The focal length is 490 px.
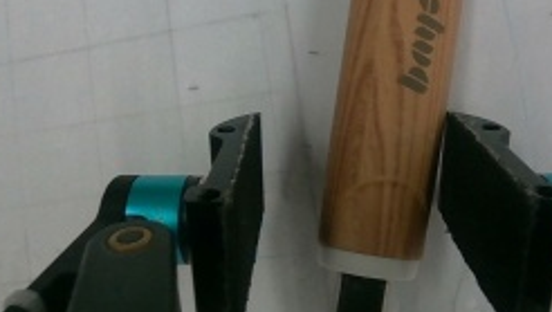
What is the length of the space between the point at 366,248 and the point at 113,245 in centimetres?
4.4

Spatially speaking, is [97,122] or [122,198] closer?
[122,198]

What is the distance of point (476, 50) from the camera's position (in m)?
0.11

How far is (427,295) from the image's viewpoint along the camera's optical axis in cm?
10.8

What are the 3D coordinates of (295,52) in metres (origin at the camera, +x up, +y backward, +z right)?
(0.025, -0.116, 0.005)

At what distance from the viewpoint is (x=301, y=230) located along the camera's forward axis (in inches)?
4.53

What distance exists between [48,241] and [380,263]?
0.09m

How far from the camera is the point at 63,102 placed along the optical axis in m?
0.13

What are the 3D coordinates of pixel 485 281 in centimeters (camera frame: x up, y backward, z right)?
(-1.9, -7.4, 3.2)

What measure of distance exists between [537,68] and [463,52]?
1.6cm

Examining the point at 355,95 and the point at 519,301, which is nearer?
the point at 519,301

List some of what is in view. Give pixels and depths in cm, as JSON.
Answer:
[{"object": "white gridded table cover", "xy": [30, 10], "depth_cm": 13.4}, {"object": "whisk", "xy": [396, 77], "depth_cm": 8.8}]

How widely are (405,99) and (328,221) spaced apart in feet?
0.09

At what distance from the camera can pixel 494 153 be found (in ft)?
0.23

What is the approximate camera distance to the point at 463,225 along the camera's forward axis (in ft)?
0.27

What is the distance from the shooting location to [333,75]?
11.4 cm

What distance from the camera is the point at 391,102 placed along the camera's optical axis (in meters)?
0.09
